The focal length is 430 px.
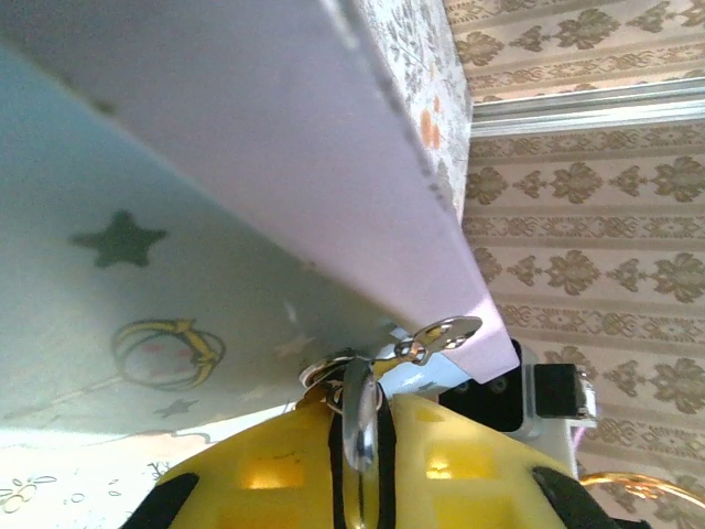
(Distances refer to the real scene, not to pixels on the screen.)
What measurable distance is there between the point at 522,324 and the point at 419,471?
2.042 ft

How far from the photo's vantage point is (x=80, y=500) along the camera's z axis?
0.145m

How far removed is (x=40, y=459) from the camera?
13.2 centimetres

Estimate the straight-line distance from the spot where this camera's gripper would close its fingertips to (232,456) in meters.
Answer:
0.033

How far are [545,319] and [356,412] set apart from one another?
619 mm

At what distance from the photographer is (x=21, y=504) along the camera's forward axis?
0.129 meters

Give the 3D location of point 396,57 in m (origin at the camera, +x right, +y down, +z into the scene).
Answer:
(0.036, -0.189, 0.388)

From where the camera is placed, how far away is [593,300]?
60.4cm

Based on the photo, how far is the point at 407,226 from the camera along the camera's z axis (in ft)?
0.205

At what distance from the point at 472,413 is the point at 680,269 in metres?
0.541

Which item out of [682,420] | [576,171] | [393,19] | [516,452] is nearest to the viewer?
[516,452]

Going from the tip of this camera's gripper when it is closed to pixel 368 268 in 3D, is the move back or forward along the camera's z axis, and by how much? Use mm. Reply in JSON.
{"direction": "back", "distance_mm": 25}

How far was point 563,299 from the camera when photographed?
0.620 meters

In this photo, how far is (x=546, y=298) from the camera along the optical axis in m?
0.631

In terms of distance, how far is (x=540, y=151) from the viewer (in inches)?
27.14

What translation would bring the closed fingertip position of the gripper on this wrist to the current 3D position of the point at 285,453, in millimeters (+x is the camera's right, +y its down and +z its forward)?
(-13, -3, -23)

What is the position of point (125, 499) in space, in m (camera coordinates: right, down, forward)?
(-0.087, 0.088, 0.160)

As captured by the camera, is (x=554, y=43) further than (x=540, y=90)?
No

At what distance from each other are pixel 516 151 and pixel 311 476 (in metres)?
0.732

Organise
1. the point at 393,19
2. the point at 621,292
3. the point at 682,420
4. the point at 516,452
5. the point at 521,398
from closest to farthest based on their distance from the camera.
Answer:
the point at 516,452, the point at 521,398, the point at 393,19, the point at 682,420, the point at 621,292

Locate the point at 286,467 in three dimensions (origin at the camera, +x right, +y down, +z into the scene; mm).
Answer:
(-11, 33, 69)

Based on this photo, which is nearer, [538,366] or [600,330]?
[538,366]

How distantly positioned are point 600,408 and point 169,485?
63.8 cm

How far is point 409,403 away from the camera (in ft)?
0.282

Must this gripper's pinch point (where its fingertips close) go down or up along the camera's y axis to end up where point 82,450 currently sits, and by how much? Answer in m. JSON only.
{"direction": "down", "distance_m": 0.029}

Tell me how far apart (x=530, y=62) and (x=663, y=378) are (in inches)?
18.29
